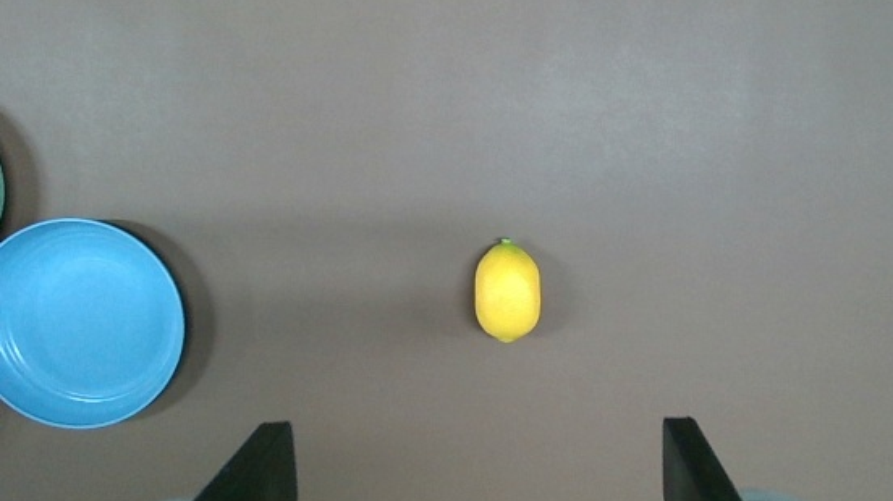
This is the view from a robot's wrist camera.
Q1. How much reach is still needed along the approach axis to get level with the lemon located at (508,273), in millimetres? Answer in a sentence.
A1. Depth-wise, along the approach, the lemon located at (508,273) lies in front of the fingers by 383 millimetres.

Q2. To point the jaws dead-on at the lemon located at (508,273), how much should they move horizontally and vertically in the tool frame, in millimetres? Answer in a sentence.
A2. To center the lemon located at (508,273) on the tool axis, the gripper moves 3 millimetres to the right and 50 millimetres down.

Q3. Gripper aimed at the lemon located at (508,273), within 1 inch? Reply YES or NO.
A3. NO

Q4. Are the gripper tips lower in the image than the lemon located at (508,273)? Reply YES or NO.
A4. YES.

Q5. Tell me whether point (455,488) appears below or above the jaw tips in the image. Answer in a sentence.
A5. In the image, point (455,488) is below the jaw tips.

